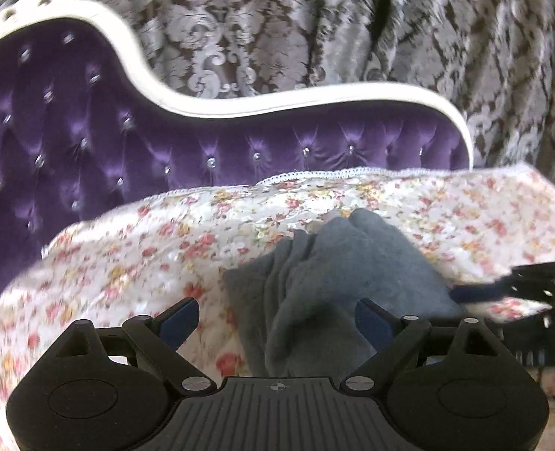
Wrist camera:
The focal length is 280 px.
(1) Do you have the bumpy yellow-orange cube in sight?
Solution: nope
